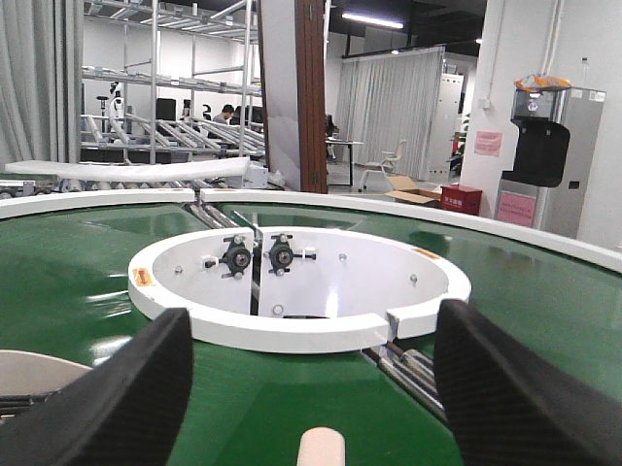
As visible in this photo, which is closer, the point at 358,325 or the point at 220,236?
the point at 358,325

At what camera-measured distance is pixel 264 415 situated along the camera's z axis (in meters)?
0.530

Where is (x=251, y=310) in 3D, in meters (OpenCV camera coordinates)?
(-0.151, 0.231, 1.182)

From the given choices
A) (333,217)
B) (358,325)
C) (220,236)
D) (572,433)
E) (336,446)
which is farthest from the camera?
(333,217)

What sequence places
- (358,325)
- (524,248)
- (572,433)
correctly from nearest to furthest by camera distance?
(572,433) → (358,325) → (524,248)

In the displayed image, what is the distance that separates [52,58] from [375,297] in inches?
91.75

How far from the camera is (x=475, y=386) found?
93 millimetres

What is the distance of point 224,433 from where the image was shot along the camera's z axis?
0.498 meters

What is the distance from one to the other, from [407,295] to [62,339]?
69.2cm

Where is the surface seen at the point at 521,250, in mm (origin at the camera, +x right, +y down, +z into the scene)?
(576, 96, 1339)

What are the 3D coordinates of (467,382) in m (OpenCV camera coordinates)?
(0.031, 0.033, 0.096)

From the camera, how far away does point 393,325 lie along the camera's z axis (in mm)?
709

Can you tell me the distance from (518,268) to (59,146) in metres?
2.482

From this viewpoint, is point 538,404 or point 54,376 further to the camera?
point 54,376

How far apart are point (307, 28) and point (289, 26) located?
0.092 meters

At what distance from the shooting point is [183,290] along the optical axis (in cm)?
99.1

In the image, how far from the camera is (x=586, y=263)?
4.166 feet

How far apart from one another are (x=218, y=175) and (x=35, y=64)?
1332 mm

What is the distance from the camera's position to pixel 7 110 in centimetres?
249.3

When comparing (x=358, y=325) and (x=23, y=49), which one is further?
(x=23, y=49)

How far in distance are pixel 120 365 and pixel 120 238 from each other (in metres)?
1.136

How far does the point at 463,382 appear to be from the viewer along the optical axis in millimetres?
99

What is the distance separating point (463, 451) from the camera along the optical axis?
0.334 ft
